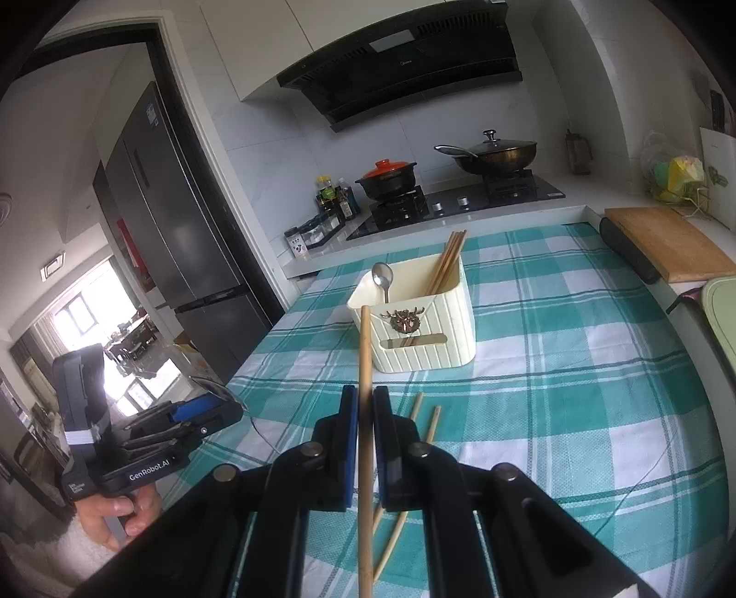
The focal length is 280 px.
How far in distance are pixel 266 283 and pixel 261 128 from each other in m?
0.677

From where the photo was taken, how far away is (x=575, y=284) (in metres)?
0.408

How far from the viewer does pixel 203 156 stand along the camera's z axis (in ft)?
2.437

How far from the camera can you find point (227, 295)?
3.767 ft

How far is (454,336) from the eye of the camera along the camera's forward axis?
35.8 cm

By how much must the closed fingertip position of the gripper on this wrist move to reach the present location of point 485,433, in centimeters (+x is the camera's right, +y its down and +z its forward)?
(13.8, 9.6, 15.5)

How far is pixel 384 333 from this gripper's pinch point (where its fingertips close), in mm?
260

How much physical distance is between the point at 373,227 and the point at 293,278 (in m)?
0.357

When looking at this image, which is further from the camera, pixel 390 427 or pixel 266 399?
pixel 266 399

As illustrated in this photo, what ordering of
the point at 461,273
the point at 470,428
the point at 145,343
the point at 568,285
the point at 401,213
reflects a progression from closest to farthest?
the point at 470,428 → the point at 461,273 → the point at 568,285 → the point at 401,213 → the point at 145,343

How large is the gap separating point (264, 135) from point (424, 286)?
1.018 meters

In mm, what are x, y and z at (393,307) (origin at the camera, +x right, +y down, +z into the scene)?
(37, -13, 358)

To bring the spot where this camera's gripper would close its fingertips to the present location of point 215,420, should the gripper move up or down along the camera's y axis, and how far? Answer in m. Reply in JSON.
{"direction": "down", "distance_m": 0.042}

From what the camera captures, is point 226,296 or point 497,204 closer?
point 497,204

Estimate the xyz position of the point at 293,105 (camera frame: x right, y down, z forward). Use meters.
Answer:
(-0.359, -1.094, 1.119)

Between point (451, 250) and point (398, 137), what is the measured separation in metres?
1.001

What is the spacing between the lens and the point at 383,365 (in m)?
0.426

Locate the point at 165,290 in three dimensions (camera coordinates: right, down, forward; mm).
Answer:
(-1180, -163, 1381)

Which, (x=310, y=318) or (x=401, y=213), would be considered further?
(x=401, y=213)

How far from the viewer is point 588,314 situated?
34.4cm

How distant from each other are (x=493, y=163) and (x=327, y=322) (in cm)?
70.2

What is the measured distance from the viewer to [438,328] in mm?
357

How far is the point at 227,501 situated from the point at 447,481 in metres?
0.058

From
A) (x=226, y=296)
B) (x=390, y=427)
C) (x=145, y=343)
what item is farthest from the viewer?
(x=145, y=343)

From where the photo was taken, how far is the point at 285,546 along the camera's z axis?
44mm

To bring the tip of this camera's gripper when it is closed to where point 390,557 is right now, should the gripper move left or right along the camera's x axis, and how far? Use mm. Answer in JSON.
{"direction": "right", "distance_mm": 25}

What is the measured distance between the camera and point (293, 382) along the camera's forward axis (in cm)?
50.7
